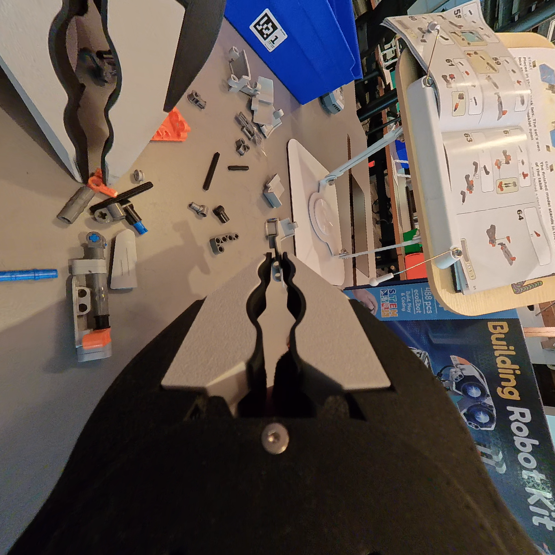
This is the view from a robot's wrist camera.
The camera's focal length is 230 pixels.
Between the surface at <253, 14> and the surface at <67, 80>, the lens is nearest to the surface at <67, 80>.
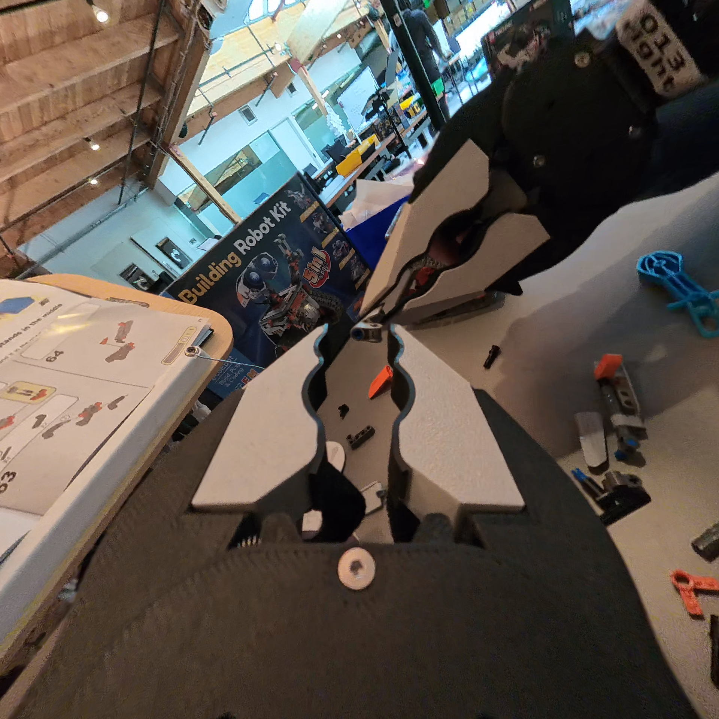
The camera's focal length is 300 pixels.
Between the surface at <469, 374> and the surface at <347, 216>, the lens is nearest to the surface at <469, 374>.
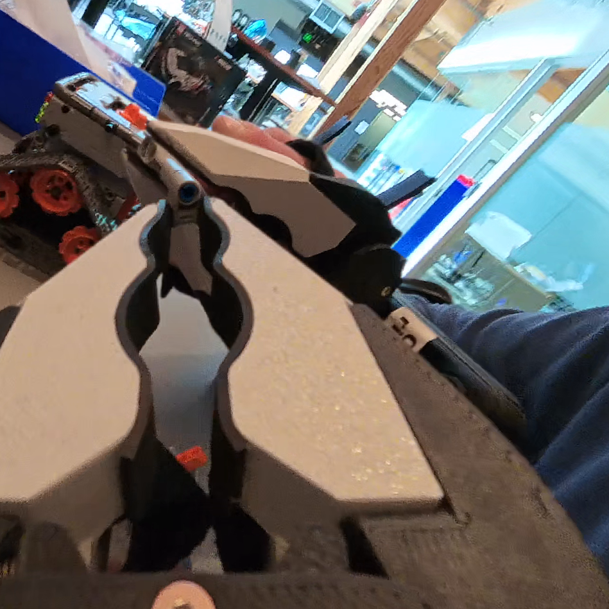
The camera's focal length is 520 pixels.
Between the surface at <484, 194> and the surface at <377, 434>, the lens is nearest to the surface at <377, 434>.
